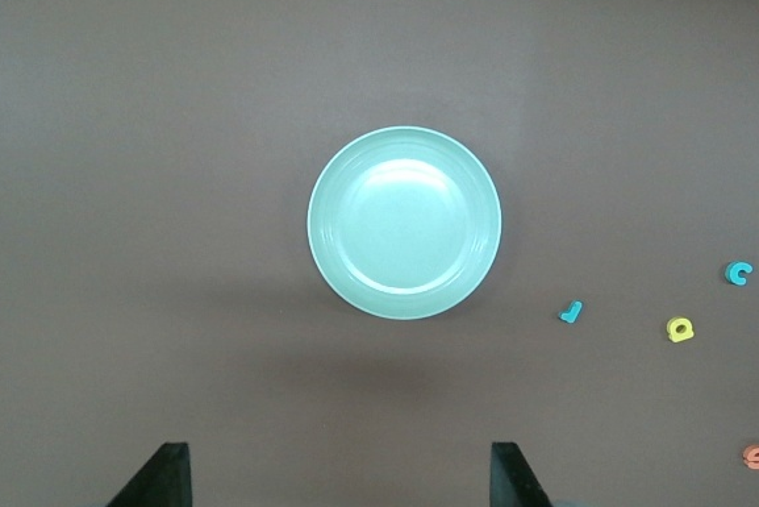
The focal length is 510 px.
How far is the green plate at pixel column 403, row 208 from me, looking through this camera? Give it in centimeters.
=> 54 cm
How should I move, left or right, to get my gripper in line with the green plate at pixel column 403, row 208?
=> right
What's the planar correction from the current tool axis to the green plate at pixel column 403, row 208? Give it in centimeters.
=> 4 cm right, 8 cm up
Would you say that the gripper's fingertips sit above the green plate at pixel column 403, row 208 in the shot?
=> no
